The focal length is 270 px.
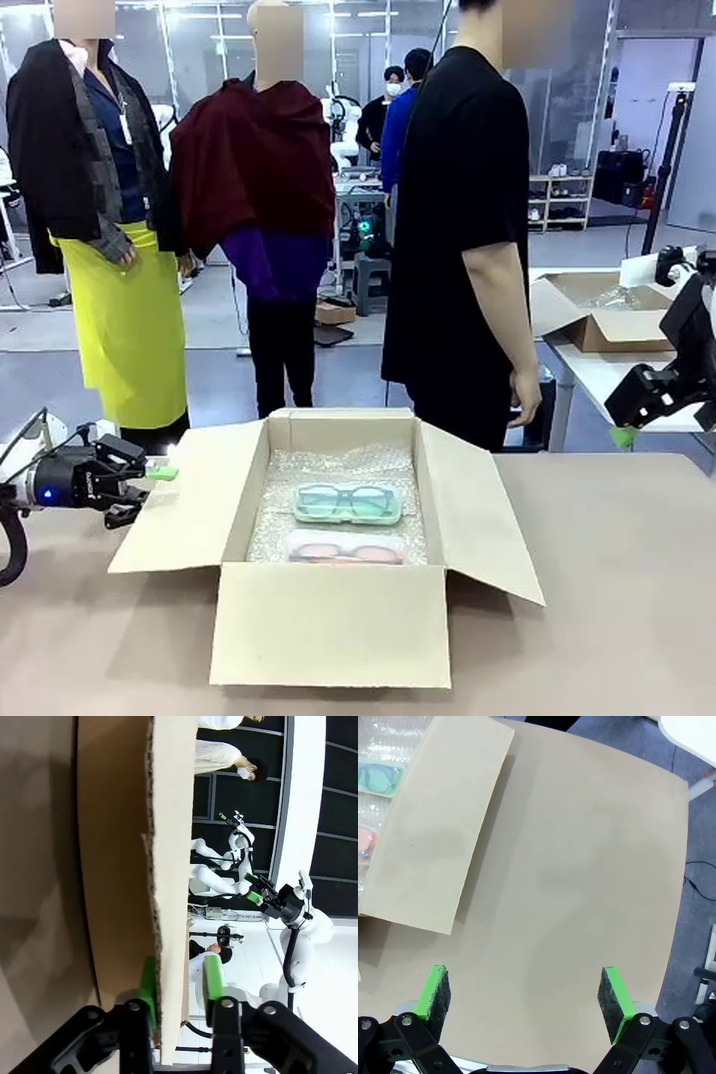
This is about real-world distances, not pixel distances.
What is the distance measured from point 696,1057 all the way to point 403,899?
34.1 centimetres

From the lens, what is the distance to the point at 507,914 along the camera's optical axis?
0.409 m

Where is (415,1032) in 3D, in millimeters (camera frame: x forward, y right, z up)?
(82, -44, -50)

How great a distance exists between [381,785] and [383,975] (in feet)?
1.036

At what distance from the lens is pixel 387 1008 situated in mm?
373

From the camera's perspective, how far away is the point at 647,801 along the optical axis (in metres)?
0.452

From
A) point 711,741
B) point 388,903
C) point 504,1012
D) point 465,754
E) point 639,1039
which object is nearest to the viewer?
point 639,1039

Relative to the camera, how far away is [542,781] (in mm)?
430

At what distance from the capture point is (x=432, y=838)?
0.335 meters

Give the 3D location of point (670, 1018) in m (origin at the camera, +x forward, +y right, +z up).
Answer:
(1.389, 0.818, -0.749)

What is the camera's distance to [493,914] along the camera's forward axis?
0.406 meters

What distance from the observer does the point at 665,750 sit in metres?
1.514

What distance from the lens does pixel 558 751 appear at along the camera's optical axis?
0.439 m

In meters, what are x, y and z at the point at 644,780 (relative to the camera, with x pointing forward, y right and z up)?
(0.455, 0.204, 0.219)

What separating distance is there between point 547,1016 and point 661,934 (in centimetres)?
24.1

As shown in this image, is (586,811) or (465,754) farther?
(586,811)

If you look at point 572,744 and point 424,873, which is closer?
point 424,873

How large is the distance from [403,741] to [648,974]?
0.606m

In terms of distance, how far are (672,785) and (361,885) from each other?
0.600 metres

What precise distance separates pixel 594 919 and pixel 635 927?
7.4 cm

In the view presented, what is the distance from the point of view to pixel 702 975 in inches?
52.91

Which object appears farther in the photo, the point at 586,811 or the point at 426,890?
the point at 586,811

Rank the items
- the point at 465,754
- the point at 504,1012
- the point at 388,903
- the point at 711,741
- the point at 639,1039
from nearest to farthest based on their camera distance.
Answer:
the point at 639,1039 → the point at 388,903 → the point at 465,754 → the point at 504,1012 → the point at 711,741
